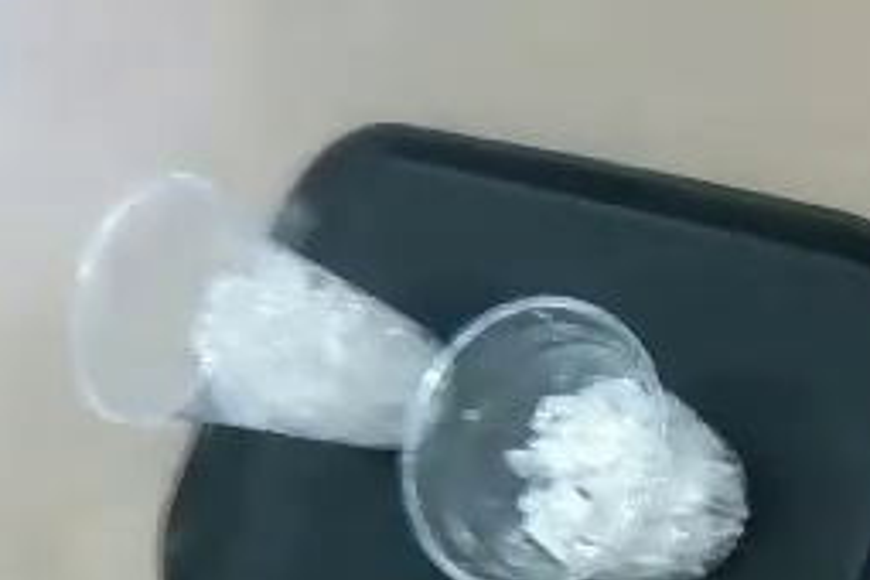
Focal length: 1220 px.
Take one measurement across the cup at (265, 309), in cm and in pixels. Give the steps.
Real span ≈ 14.1 cm
Edges: (77, 291), (417, 324)
Span in the image = sqrt((417 - 77)^2 + (324 - 291)^2) = 342 px
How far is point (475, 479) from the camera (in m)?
0.399
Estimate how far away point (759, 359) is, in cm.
43.2
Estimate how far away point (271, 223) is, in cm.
61.1
